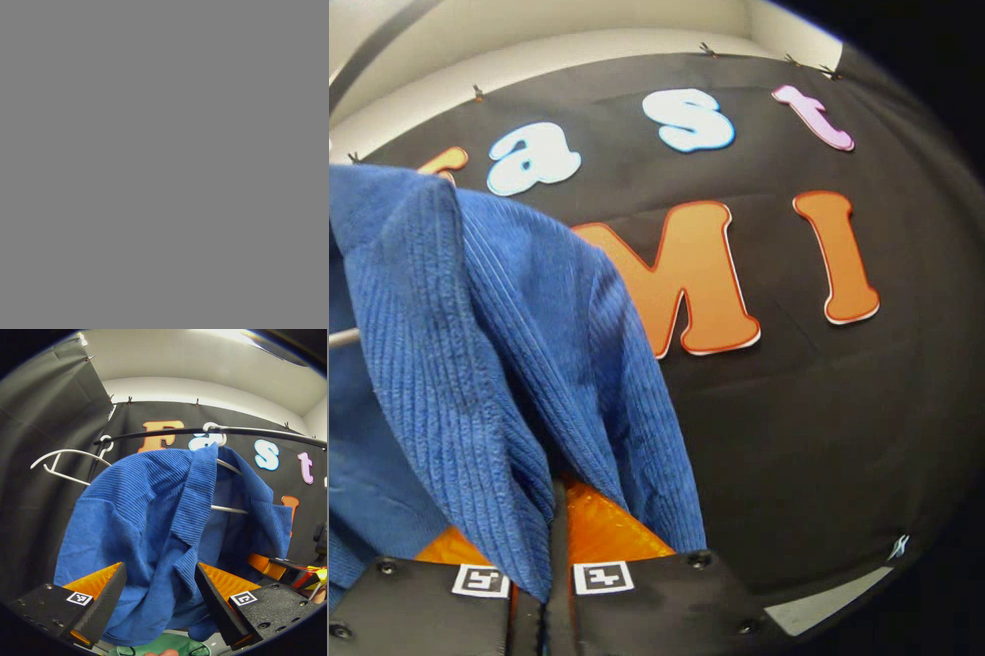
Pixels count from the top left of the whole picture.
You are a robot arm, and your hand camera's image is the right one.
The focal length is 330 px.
**Question:** Tell me how far into the scene the point at (x=770, y=323) sits, measured from the camera.
**Answer:** roughly 24.9in

**Question:** Tell me the distance between the camera and the garment at (x=455, y=371).
**Answer:** roughly 3.0in

**Question:** What depth does the camera see the point at (x=461, y=147) at?
**Answer:** roughly 26.7in

**Question:** I'm wondering how far the point at (x=384, y=339) is from the garment at (x=455, y=371).
**Answer:** roughly 1.1in

**Question:** How far does the point at (x=412, y=374) lie from the point of view of this shot?
**Answer:** roughly 2.8in

**Question:** Looking at this photo, what's the depth of the point at (x=722, y=314)?
**Answer:** roughly 25.0in

**Question:** How far from the camera would you say the point at (x=384, y=339) is?
**Answer:** roughly 2.8in

**Question:** From where the camera sits, does the point at (x=715, y=217) lie nearer than the point at (x=466, y=574)? True or false?
**Answer:** false

